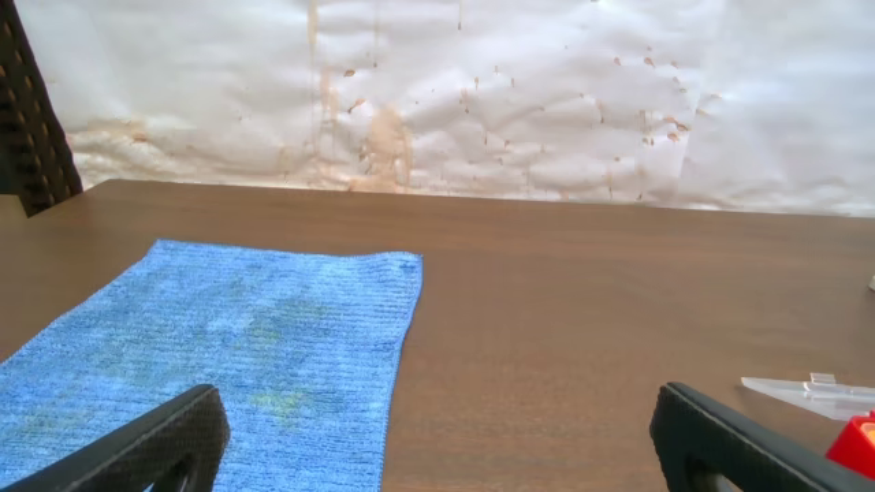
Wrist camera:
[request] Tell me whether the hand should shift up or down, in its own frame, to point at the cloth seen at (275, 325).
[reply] down
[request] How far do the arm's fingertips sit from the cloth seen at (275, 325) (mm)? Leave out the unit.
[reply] 307
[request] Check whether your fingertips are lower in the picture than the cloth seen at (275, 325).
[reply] yes
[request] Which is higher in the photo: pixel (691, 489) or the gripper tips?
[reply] the gripper tips
